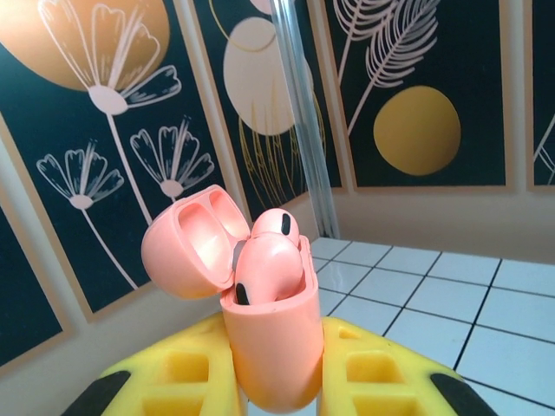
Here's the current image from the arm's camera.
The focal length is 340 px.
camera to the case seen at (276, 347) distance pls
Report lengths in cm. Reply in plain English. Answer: About 6.6 cm.
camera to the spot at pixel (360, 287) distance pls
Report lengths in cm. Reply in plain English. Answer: It's roughly 61.9 cm from the lens.
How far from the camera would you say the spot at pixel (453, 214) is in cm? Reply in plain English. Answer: The spot at pixel (453, 214) sits about 70.3 cm away.
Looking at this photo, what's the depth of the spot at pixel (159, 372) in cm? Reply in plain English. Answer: Roughly 6.3 cm.
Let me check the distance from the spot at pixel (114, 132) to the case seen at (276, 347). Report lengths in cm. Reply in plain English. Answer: Around 55.0 cm, point to point.
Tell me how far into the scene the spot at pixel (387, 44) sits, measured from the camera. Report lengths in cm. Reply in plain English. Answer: 66.7 cm from the camera.
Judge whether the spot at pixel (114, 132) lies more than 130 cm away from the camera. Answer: No.
